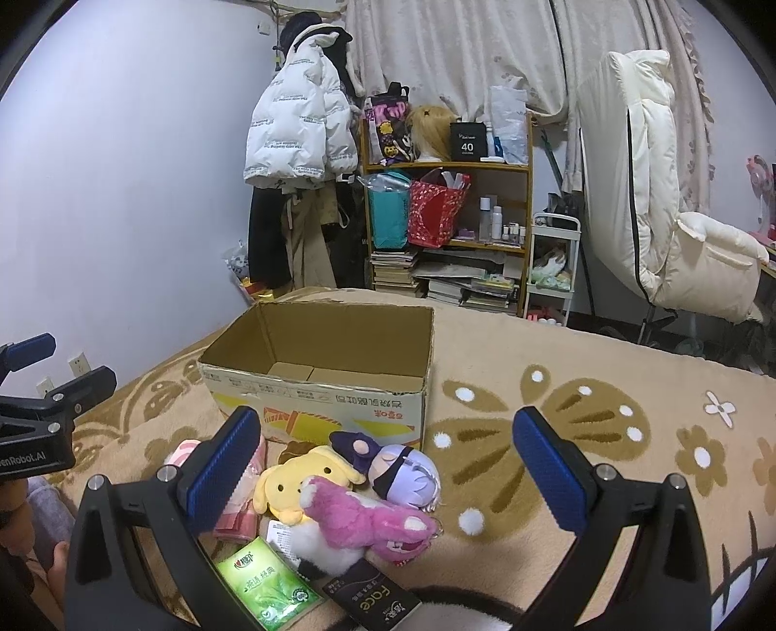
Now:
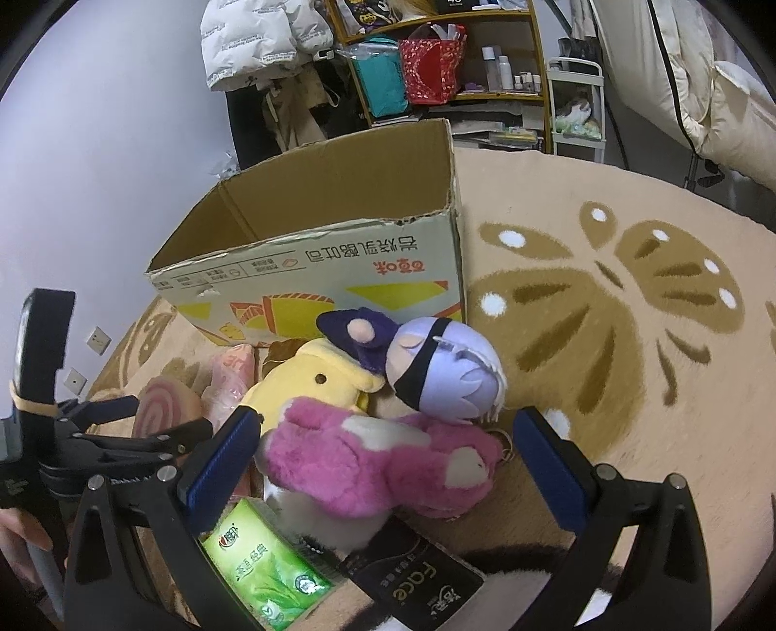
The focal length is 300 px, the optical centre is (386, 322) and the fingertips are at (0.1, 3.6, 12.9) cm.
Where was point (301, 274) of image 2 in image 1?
[327, 405]
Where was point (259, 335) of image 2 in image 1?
[275, 431]
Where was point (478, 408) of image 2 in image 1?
[423, 499]
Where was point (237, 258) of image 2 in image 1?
[288, 385]
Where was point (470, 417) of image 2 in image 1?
[418, 504]
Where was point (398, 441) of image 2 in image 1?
[378, 506]
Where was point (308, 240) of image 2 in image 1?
[340, 390]
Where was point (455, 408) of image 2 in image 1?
[409, 497]
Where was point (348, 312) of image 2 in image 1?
[352, 434]
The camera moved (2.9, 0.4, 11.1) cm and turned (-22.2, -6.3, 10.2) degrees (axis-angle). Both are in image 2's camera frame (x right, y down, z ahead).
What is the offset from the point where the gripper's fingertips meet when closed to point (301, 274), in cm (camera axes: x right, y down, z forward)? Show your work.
In image 1: (327, 405)
Lens distortion: small
Corrected for the turn = (327, 405) rotated by (22.2, 6.3, -10.2) degrees = (367, 293)
Shift in x = 367 − 301 = 66 px
Pixels from centre = 367 − 386 = -19 px
Depth = (focal length × move right − pixels from centre × move ahead) / shift = (300 × 2.9 − (-19) × 11.1) / 66 = (870 − (-210.9)) / 66 = 1080.9 / 66 = 16.4 cm
Right of the camera ≈ -4.8 cm
Down from the camera ≈ -2.7 cm
From the fingertips = (right, down, depth) − fingertips = (-4.8, -2.7, 16.4) − (0.1, 3.6, 12.9) = (-4.9, -6.3, 3.5) cm
Between the fingers? no
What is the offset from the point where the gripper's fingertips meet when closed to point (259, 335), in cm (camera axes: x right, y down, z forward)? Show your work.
In image 1: (275, 431)
Lens distortion: significant, but it mostly cancels in the depth
Corrected for the turn = (275, 431) rotated by (22.2, 6.3, -10.2) degrees = (326, 323)
Shift in x = 326 − 259 = 67 px
Pixels from centre = 326 − 386 = -60 px
Depth = (focal length × move right − pixels from centre × move ahead) / shift = (300 × 2.9 − (-60) × 11.1) / 67 = (870 − (-666)) / 67 = 1536 / 67 = 22.9 cm
Right of the camera ≈ -10.5 cm
Down from the camera ≈ 1.1 cm
From the fingertips = (right, down, depth) − fingertips = (-10.5, 1.1, 22.9) − (0.1, 3.6, 12.9) = (-10.6, -2.5, 10.0) cm
Between the fingers? no
